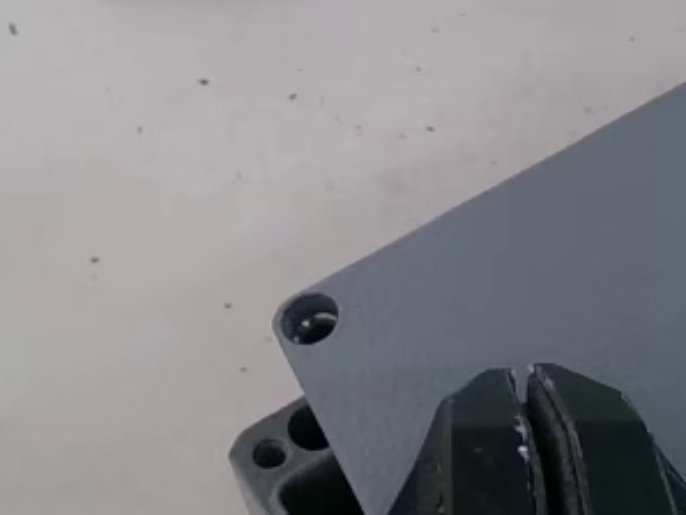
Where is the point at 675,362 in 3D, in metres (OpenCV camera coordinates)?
(0.040, 0.013, 0.105)

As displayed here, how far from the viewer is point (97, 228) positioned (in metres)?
0.201

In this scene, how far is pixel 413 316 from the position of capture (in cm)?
11.9

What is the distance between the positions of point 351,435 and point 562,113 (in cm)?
13.9

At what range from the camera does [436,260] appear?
4.84 inches

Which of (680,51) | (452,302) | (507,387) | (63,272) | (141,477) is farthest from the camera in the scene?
(680,51)

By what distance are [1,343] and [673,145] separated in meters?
0.129

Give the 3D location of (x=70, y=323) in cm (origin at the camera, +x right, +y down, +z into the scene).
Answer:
(-5.3, 1.3, 18.4)

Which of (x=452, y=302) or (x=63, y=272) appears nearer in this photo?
(x=452, y=302)

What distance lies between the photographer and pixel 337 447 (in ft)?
0.365

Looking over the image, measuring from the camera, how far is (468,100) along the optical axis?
0.753 feet

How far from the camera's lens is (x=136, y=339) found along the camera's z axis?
7.10 inches

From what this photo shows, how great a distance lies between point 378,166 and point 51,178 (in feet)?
0.241

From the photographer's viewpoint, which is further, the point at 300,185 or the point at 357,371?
the point at 300,185

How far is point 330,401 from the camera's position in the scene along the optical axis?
11.5cm

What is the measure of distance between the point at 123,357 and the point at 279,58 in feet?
0.324

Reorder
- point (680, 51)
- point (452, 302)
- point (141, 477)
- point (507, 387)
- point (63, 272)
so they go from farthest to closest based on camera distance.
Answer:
point (680, 51), point (63, 272), point (141, 477), point (452, 302), point (507, 387)

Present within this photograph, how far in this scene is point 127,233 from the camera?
7.86 inches

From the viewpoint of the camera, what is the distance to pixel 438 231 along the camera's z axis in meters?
0.126

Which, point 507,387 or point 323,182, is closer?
point 507,387

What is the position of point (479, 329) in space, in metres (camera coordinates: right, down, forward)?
(0.018, 0.009, 0.115)

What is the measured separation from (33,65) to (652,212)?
0.576ft

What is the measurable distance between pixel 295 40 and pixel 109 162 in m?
0.063
